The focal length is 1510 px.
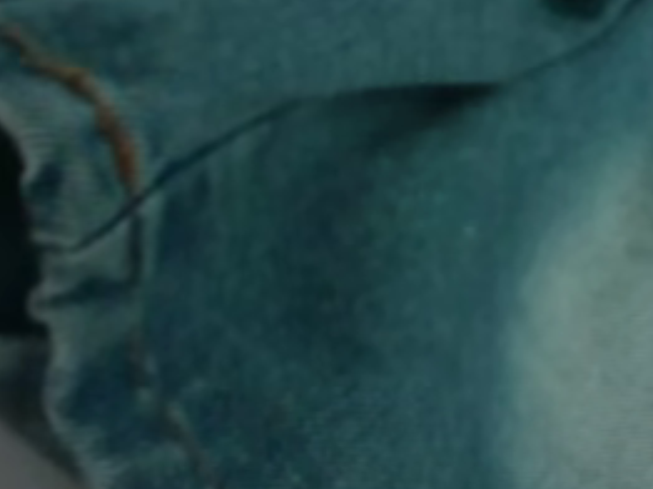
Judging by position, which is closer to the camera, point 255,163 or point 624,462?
point 255,163

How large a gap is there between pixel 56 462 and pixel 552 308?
0.321ft

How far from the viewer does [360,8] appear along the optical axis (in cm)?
24.2

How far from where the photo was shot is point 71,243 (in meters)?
0.184

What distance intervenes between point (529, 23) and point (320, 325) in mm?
86

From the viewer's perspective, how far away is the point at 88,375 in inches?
7.58

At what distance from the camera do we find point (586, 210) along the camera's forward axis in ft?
0.913

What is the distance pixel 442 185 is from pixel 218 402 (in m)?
0.062

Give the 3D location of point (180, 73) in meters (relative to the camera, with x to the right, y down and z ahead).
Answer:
(-0.020, -0.023, 0.206)

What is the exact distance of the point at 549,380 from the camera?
10.14 inches

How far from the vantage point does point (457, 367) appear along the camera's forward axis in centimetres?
24.1

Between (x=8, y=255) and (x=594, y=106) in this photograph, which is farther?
(x=594, y=106)

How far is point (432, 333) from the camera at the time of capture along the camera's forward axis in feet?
0.783

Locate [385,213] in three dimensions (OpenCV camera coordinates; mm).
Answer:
(9, -5, 237)

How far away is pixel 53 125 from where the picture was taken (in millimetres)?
181

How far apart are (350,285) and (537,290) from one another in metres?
0.046

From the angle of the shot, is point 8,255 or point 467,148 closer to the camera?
point 8,255

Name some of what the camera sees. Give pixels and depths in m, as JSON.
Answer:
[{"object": "leg hem", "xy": [118, 387], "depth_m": 0.195}]
